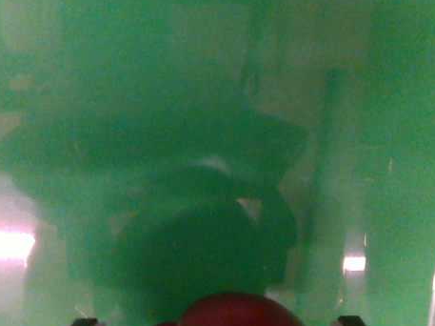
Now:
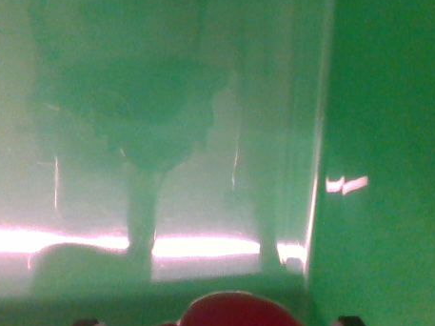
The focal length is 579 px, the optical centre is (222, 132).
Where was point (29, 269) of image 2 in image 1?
out of view
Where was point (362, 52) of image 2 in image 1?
out of view
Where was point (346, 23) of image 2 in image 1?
out of view
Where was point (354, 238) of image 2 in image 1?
out of view
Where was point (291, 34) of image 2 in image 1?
[426, 0]
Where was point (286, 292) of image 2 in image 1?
out of view
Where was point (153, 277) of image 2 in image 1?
out of view
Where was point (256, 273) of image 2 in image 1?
out of view
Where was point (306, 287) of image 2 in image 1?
out of view
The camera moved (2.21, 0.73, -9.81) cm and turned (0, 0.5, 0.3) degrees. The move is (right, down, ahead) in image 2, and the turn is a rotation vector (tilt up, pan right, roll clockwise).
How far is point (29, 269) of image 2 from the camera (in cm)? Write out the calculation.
Match in image 1: out of view, so can't triangulate
Depth by eye ≈ 25.8 cm
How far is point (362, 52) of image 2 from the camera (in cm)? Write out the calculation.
Match in image 1: out of view, so can't triangulate
Depth by eye ≈ 23.3 cm
